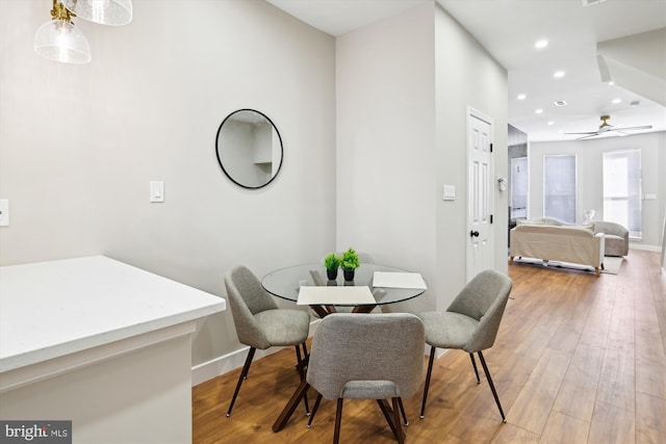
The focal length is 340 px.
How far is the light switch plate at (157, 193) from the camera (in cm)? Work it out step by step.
Opposite edges: (157, 181), (157, 202)
Physical size ~ 13.5 cm
Size in the image = 202 - 181 = 21 px
Depth = focal length * physical size / size in the image = 340 * 13.5 / 21 = 218.6 cm
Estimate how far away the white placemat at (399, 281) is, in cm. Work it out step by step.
Opposite edges: (372, 280), (426, 283)
Physical size ~ 34.7 cm
Size in the image = sqrt((426 - 372)**2 + (283 - 280)**2) = 54 px
Depth = focal length * physical size / size in the image = 340 * 34.7 / 54 = 218.5 cm
